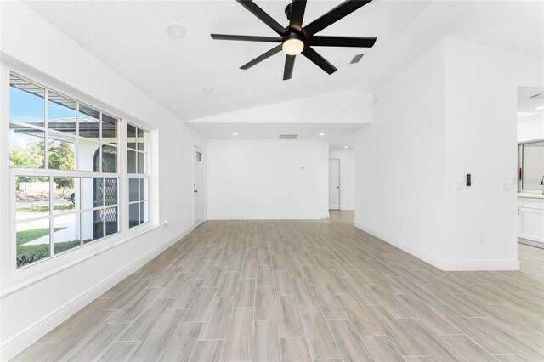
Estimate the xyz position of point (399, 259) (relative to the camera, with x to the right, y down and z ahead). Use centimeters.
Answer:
(194, 120, 335)

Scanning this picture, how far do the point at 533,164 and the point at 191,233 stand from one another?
7760 mm

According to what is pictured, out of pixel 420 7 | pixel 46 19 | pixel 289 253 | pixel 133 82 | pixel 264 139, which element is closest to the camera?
pixel 46 19

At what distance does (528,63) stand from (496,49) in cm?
51

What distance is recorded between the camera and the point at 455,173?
2.96 m

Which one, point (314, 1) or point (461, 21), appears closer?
point (314, 1)

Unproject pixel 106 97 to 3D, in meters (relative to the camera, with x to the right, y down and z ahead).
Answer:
(-1.86, -0.94, 2.46)

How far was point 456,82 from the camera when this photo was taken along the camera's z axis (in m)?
2.95

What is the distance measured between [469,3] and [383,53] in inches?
43.5

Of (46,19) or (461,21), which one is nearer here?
(46,19)

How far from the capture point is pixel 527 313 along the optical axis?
1.98 m

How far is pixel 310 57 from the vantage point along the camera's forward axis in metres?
2.24

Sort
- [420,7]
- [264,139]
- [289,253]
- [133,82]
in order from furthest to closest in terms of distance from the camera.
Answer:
[264,139], [289,253], [133,82], [420,7]

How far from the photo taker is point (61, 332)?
176 cm

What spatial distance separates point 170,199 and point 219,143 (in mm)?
3239

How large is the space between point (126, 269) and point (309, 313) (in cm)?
232

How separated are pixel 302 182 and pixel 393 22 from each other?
16.2 ft

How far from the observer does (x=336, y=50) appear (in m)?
3.05

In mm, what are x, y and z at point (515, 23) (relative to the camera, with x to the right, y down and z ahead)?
(2786, -1804, 2506)

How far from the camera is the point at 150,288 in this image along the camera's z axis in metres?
2.48

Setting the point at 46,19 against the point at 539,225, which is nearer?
the point at 46,19

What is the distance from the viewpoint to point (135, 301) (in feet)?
7.28

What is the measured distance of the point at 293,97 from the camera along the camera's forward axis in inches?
181
